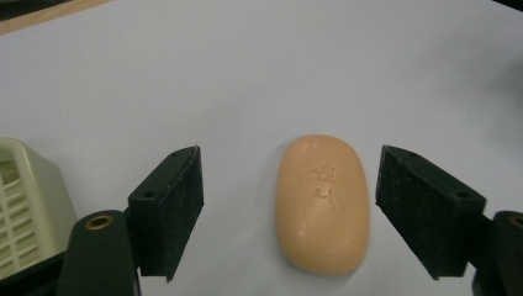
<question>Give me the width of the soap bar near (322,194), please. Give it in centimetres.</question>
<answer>The real-world width of the soap bar near (322,194) is close to 5.6 cm.</answer>
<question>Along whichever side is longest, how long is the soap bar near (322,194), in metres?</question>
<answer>The physical length of the soap bar near (322,194) comes to roughly 0.088 m.</answer>
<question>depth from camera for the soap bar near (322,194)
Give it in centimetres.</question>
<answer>The range from the camera to the soap bar near (322,194) is 16.1 cm.</answer>
